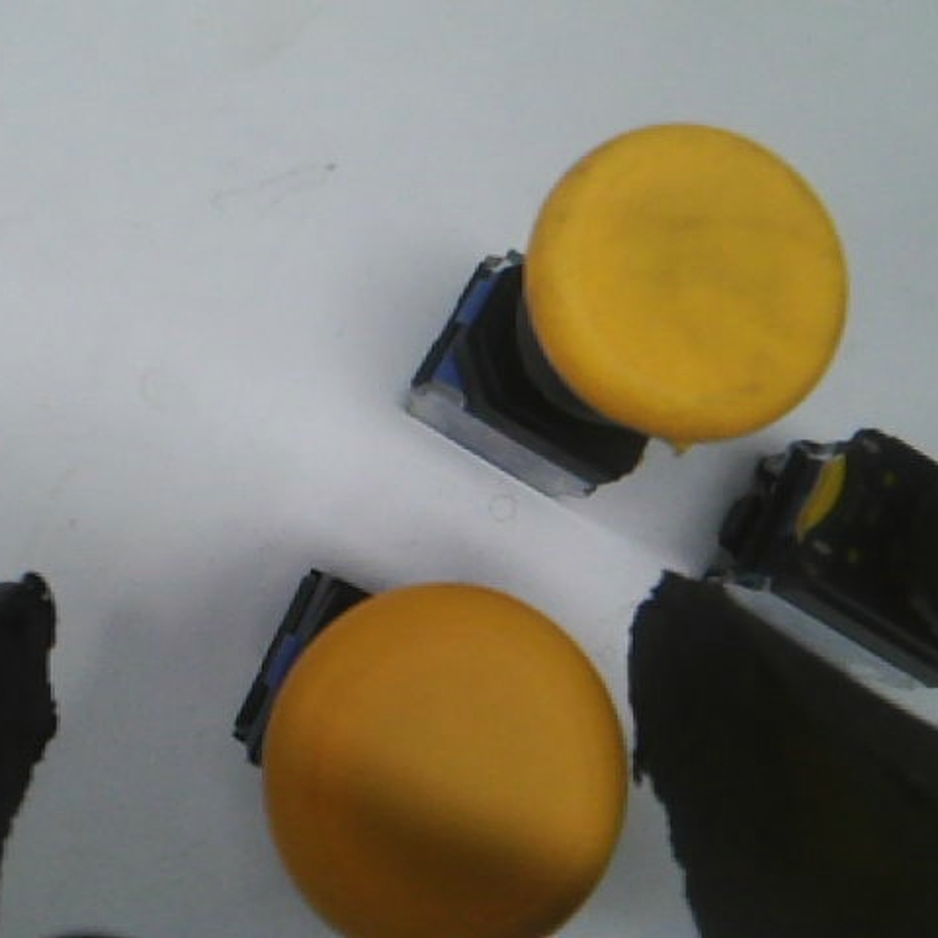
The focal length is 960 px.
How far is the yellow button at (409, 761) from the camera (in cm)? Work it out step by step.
Actual size ≈ 3.8 cm
Opposite edges: (264, 761), (624, 761)
Apparent size = 624 - 264 = 360 px
Distance = focal length × actual size / apparent size = 960 × 3.8 / 360 = 10.1 cm
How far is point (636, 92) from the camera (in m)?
0.198
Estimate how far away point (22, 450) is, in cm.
17.2
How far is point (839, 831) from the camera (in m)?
0.077
